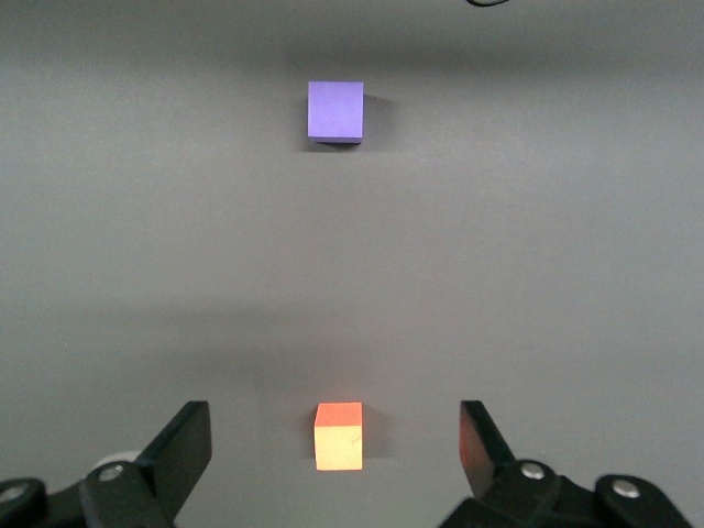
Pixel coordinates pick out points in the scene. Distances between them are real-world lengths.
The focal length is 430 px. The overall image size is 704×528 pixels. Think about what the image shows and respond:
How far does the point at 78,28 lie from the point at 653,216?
75.8 cm

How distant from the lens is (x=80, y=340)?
585 millimetres

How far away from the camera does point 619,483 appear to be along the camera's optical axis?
0.10m

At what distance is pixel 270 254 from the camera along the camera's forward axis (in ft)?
1.84

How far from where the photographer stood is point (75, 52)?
20.46 inches

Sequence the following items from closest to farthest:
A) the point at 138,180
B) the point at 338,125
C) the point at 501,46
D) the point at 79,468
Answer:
the point at 338,125 → the point at 501,46 → the point at 138,180 → the point at 79,468

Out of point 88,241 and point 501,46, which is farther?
point 88,241

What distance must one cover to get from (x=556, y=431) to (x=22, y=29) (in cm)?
87.0

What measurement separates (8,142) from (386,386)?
1.929 feet

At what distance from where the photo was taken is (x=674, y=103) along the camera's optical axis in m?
0.52

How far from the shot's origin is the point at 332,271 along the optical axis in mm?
563

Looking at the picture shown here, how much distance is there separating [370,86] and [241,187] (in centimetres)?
20.5

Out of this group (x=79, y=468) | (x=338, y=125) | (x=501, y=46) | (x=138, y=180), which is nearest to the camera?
(x=338, y=125)

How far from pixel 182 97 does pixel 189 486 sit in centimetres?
51.0

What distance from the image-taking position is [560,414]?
594 millimetres

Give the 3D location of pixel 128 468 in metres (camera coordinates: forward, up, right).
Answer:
(0.108, -0.052, -0.058)

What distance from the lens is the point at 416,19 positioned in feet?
1.67

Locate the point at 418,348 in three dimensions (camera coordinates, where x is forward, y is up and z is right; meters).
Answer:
(0.579, -0.112, 0.087)

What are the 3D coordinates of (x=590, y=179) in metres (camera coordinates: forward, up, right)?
(0.537, 0.109, 0.299)

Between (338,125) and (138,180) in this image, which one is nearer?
(338,125)

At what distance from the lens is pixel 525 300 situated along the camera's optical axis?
0.57m

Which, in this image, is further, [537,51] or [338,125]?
[537,51]

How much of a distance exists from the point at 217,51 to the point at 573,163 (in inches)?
18.29
